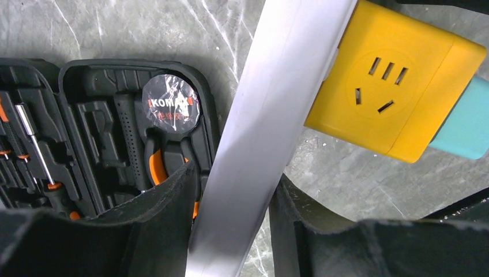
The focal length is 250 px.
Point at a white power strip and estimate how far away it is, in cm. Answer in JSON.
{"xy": [301, 27], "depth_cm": 9.1}
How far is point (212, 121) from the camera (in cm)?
21.2
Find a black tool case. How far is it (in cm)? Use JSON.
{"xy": [67, 94], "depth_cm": 22.7}
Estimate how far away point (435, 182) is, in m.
0.216
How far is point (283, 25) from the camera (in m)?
0.091
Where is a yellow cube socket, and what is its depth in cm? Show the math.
Position in the image: (406, 66)
Endpoints: (369, 148), (423, 23)
Apparent span = √((423 - 369)² + (148 - 23)²) = 136 px
True span ≈ 5.7 cm
Distance from the camera = focal length · true span / apparent span = 250 · 5.7 / 136 = 10.5 cm
